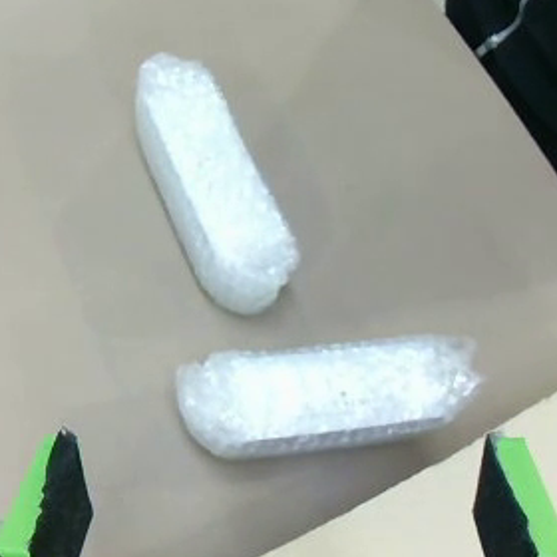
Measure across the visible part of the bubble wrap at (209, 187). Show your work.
Physical size ~ 18.0 cm
Endpoints: (147, 62), (269, 306)
Size in pixels = sqrt((269 - 147)**2 + (306 - 62)**2) = 273 px
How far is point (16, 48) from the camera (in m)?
0.56
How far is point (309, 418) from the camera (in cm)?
38.7
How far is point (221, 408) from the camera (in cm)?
38.3
